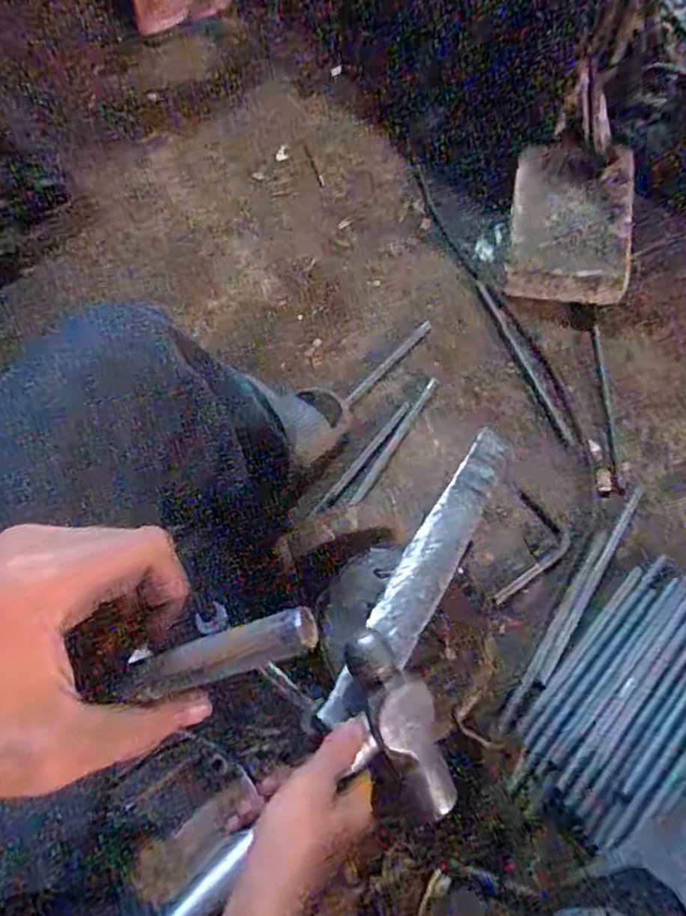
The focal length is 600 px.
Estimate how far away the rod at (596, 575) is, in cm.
85.5
